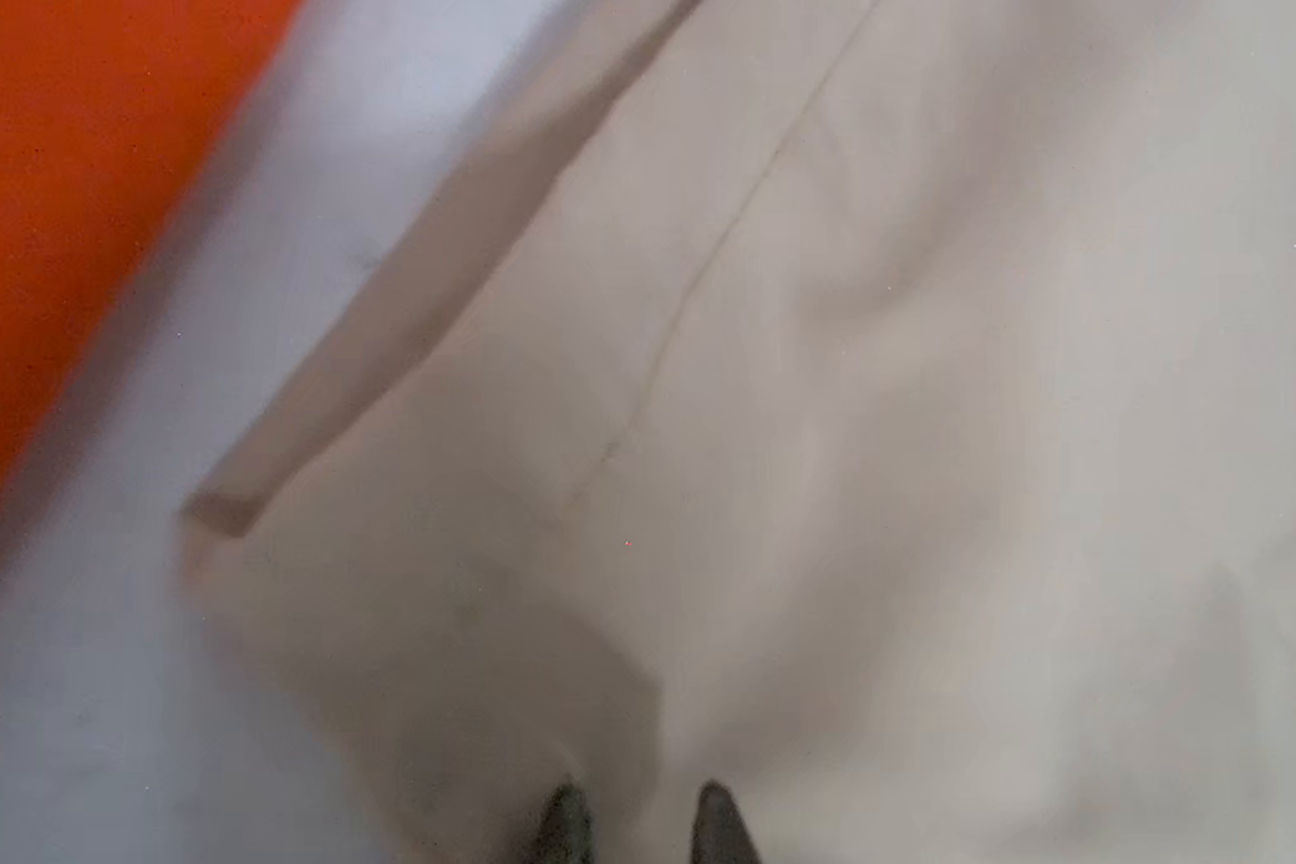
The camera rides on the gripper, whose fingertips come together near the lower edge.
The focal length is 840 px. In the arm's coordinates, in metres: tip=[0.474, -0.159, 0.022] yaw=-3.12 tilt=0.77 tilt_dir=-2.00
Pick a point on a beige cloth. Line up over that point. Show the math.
Beige cloth: pixel (1077, 402)
Spot straight below the gripper: (603, 811)
Error right in the picture ~ 0.071 m
Error up in the picture ~ 0.048 m
Picture right, in the arm's axes = (cos(yaw), sin(yaw)) = (cos(-3.12), sin(-3.12)) = (-1.000, -0.022)
Picture up, in the arm's axes = (-sin(yaw), cos(yaw)) = (0.022, -1.000)
Move = error right * picture right + error up * picture up = 0.071 * (-1.000, -0.022) + 0.048 * (0.022, -1.000) = (-0.070, -0.050) m
New position = tip + move = (0.474, -0.159) + (-0.070, -0.050) = (0.404, -0.209) m
Length of the move = sqrt((-0.070)**2 + (-0.050)**2) = 0.086 m
Lined up already (within 0.02 m)? 0.086 >= 0.02, so no
